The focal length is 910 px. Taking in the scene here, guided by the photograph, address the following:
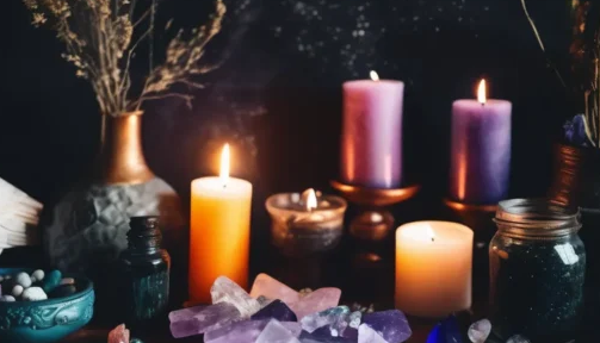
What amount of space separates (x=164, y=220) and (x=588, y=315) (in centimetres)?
65

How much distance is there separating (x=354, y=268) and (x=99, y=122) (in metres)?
0.50

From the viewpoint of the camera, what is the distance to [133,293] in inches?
51.1

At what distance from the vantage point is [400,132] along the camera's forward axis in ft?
4.84

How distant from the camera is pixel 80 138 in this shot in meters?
1.55

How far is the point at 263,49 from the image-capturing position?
154 cm

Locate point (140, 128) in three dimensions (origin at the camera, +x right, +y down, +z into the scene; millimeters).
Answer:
(-254, -69, 1439)

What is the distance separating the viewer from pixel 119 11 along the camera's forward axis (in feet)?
4.88

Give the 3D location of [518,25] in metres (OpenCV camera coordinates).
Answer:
(0.36, -0.24, 1.53)

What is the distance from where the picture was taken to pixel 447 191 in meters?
1.51

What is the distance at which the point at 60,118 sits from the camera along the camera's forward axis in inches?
60.9

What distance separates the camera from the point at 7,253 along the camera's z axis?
62.0 inches

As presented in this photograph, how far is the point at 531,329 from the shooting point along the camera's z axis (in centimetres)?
125

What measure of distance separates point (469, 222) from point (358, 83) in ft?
0.93

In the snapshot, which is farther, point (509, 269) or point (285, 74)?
point (285, 74)

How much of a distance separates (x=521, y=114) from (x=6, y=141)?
879 millimetres

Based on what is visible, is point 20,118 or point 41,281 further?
point 20,118

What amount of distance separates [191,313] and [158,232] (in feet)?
0.43

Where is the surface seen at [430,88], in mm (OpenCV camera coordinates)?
(220, -140, 1553)

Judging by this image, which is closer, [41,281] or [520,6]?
[41,281]

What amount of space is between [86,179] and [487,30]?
0.70 m
